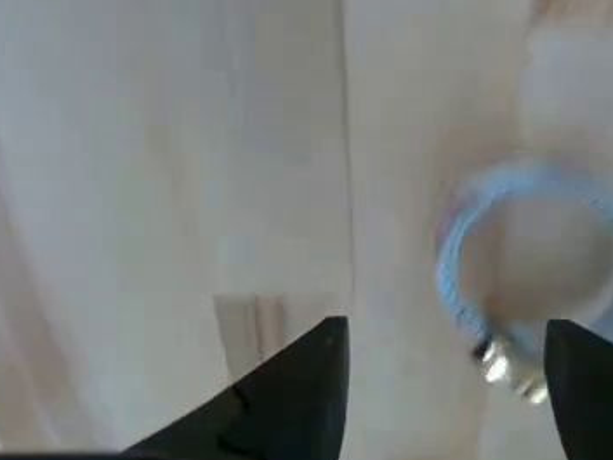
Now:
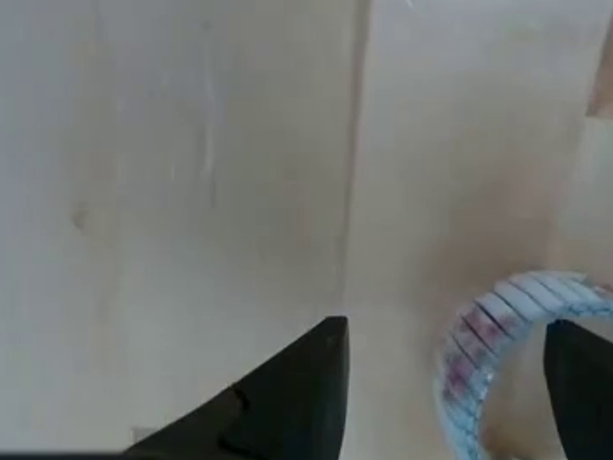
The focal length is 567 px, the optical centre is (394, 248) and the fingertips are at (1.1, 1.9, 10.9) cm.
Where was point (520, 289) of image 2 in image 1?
[490, 173]
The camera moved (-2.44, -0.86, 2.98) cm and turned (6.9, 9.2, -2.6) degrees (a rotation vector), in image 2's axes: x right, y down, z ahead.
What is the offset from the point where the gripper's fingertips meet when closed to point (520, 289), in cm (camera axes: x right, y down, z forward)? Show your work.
Match in image 1: (490, 173)
Lens distortion: small
With the camera's turn undone = (490, 173) rotated by (-6.9, -9.2, 2.6) degrees = (399, 245)
Shift in x = 399 - 520 = -121 px
Pixels from centre = 399 - 394 = 5 px
Depth = (focal length * move right - pixels from centre * move ahead) / shift = (567 * (-2.44) - 5 * 2.98) / (-121) = (-1383.48 - 14.9) / (-121) = -1398.38 / (-121) = 11.6 cm
Right of the camera = (x - centre x) * depth / focal length = (520 - 394) * 11.6 / 567 = 2.6 cm
Down from the camera = (y - centre y) * depth / focal length = (289 - 248) * 11.6 / 567 = 0.8 cm
From the fingertips = (right, down, depth) - fingertips = (2.6, 0.8, 11.6) - (1.1, 1.9, 10.9) = (1.5, -1.1, 0.7) cm
Is that point where the fingertips would close? maybe
